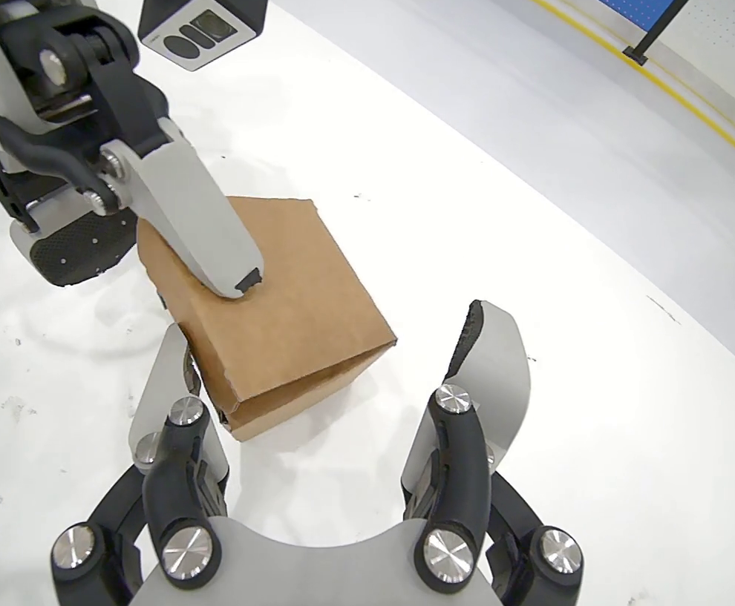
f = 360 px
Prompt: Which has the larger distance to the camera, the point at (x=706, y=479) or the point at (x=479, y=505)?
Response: the point at (x=706, y=479)

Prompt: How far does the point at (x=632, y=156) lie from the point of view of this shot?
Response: 1532 millimeters

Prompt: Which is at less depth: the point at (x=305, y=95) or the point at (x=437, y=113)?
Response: the point at (x=305, y=95)

